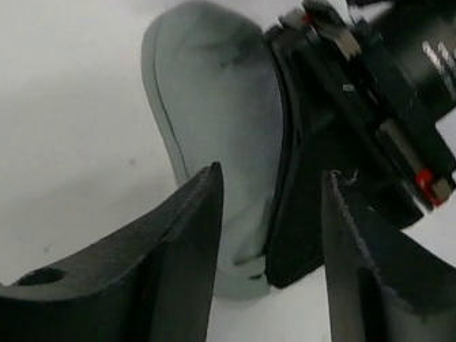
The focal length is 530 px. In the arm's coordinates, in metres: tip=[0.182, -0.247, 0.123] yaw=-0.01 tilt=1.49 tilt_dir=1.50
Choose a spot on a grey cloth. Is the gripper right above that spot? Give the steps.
Grey cloth: pixel (210, 85)
Going straight down, the gripper lands at: (114, 274)
Error right in the image: about 0.031 m
Error up in the image: about 0.112 m
Image right, in the arm's axes = (cos(yaw), sin(yaw)) = (cos(-0.01), sin(-0.01)) = (1.000, -0.010)
Image up, in the arm's axes = (-sin(yaw), cos(yaw)) = (0.010, 1.000)
Move = error right * image right + error up * image up = 0.031 * (1.000, -0.010) + 0.112 * (0.010, 1.000) = (0.032, 0.112) m
Goal = tip + move = (0.182, -0.247) + (0.032, 0.112) = (0.214, -0.135) m
Distance to move = sqrt(0.032^2 + 0.112^2) = 0.116 m
Lined up (within 0.02 m)? 0.116 >= 0.02, so no
